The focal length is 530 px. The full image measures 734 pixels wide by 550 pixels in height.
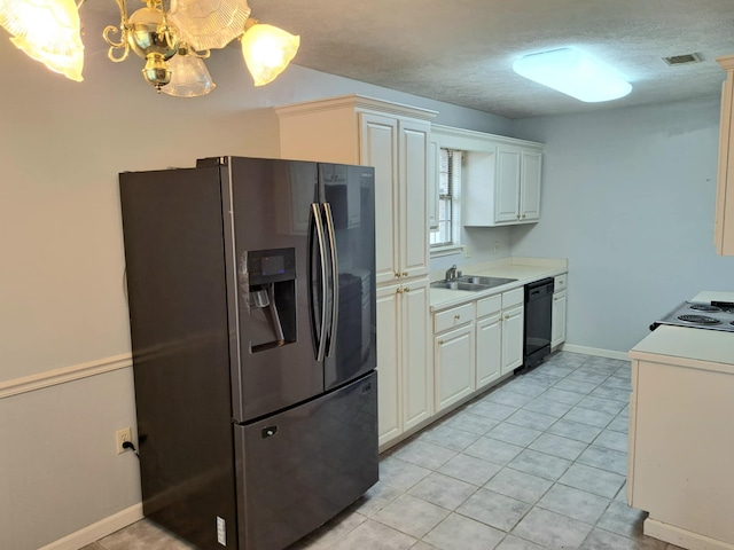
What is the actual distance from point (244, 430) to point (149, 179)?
3.72 ft

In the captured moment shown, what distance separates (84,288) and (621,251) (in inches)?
180

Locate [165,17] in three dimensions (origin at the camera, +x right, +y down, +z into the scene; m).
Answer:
(-0.45, -0.57, 1.17)

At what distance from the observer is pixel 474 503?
2.72 meters

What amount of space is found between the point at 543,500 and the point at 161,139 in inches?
105

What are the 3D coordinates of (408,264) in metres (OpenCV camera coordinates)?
(0.25, -0.07, 3.18)

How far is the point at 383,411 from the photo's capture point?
10.2ft

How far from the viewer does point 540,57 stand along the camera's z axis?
3051 millimetres

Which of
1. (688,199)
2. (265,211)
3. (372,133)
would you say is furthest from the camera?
(688,199)

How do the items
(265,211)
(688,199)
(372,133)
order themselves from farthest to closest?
(688,199), (372,133), (265,211)

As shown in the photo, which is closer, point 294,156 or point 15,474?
point 15,474

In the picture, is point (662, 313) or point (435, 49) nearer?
point (435, 49)

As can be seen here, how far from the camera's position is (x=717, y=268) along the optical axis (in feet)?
14.9

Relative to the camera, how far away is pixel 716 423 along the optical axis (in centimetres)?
223

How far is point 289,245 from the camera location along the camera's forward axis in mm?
2184

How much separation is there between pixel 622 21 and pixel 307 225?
1774 millimetres

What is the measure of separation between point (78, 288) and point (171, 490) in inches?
39.7

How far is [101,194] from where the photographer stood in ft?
7.80

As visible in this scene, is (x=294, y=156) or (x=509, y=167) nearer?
(x=294, y=156)

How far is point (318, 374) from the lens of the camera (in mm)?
2352

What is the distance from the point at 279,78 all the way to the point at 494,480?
2619mm

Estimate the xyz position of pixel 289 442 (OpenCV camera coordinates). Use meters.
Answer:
(-0.33, 0.71, 2.24)

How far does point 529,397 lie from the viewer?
4203mm
